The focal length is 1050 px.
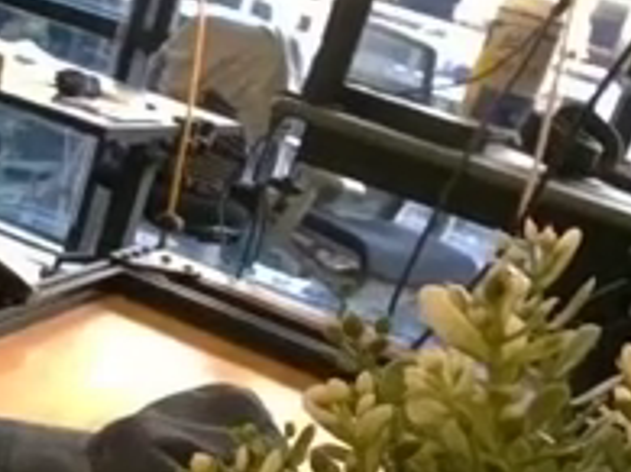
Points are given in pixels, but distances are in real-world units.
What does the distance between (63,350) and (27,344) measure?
0.083 feet

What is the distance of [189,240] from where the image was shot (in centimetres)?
288.6

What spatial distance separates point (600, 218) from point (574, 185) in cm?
8.6

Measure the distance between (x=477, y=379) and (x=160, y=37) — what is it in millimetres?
3647

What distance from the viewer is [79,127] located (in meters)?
2.212

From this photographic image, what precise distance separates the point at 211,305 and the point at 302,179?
573 millimetres

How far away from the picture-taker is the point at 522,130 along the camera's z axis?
4.678ft

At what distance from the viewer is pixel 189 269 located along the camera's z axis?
2.970ft

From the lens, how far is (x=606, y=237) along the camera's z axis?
1.204 metres

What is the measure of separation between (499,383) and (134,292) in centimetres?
71.3

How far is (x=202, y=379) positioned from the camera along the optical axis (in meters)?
0.704

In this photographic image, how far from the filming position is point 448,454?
13.8 cm

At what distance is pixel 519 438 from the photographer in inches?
5.41

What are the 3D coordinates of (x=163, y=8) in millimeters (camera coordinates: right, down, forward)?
(-534, -773, 3662)

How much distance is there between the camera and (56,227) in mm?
3640

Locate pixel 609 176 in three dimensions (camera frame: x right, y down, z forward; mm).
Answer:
(351, -67, 1377)

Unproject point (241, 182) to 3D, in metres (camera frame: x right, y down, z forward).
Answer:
(-0.211, -0.139, 2.865)
